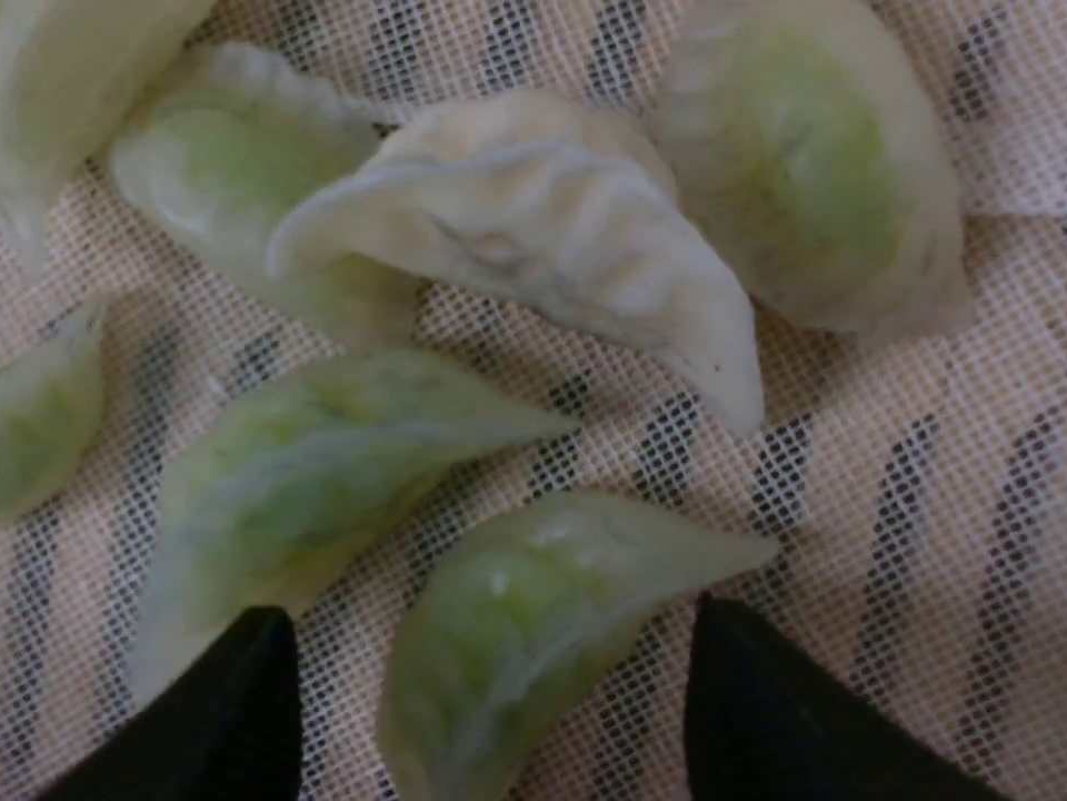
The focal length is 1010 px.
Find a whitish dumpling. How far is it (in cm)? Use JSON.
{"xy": [546, 591], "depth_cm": 10.8}
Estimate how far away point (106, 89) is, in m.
0.111
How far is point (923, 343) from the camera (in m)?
0.112
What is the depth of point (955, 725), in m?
0.115
